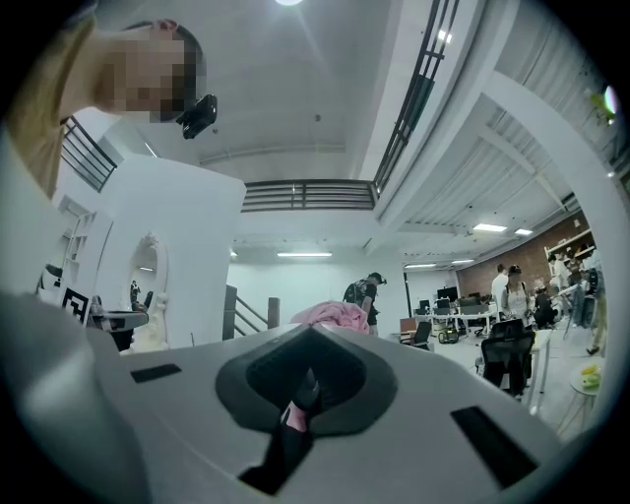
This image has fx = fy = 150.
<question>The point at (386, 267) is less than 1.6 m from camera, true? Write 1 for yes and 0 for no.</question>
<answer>0</answer>
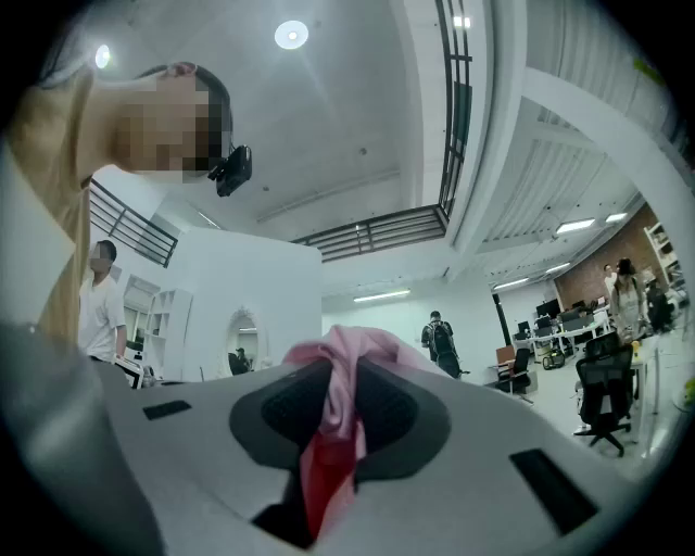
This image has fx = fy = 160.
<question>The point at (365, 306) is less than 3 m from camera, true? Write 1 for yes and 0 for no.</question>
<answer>0</answer>
